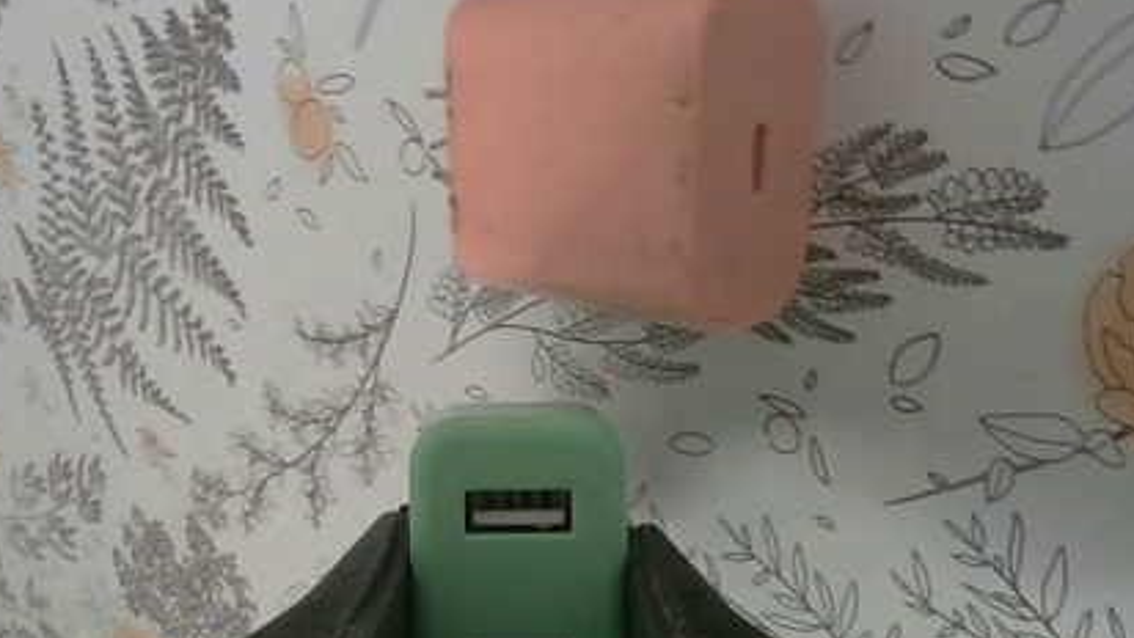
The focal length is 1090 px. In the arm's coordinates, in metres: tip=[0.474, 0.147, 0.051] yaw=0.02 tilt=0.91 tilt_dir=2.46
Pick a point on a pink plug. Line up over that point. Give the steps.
Pink plug: pixel (634, 147)
Spot straight below the gripper: (676, 477)
Error right in the picture ≈ 0.012 m, ignoring height (the point only appears left of the landing spot because of the viewpoint)
Error up in the picture ≈ 0.054 m
Picture right, in the arm's axes = (cos(yaw), sin(yaw)) = (cos(0.02), sin(0.02)) = (1.000, 0.020)
Picture up, in the arm's axes = (-sin(yaw), cos(yaw)) = (-0.020, 1.000)
Move = error right · picture right + error up · picture up = 0.012 · (1.000, 0.020) + 0.054 · (-0.020, 1.000) = (0.011, 0.054) m
Goal = tip + move = (0.474, 0.147) + (0.011, 0.054) = (0.485, 0.201) m
Distance to move = √(0.011² + 0.054²) = 0.055 m
Lined up already (within 0.02 m)? 0.055 ≥ 0.02, so no
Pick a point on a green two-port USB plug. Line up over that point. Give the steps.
Green two-port USB plug: pixel (516, 581)
Spot straight below the gripper: (676, 477)
Error right in the picture ≈ 0.012 m, ignoring height (the point only appears left of the landing spot because of the viewpoint)
Error up in the picture ≈ 0.005 m, ignoring height (the point only appears below the landing spot because of the viewpoint)
Picture right, in the arm's axes = (cos(yaw), sin(yaw)) = (cos(0.02), sin(0.02)) = (1.000, 0.020)
Picture up, in the arm's axes = (-sin(yaw), cos(yaw)) = (-0.020, 1.000)
Move = error right · picture right + error up · picture up = 0.012 · (1.000, 0.020) + 0.005 · (-0.020, 1.000) = (0.012, 0.005) m
Goal = tip + move = (0.474, 0.147) + (0.012, 0.005) = (0.486, 0.152) m
Distance to move = √(0.012² + 0.005²) = 0.013 m
Lined up already (within 0.02 m)? 0.013 < 0.02, so yes
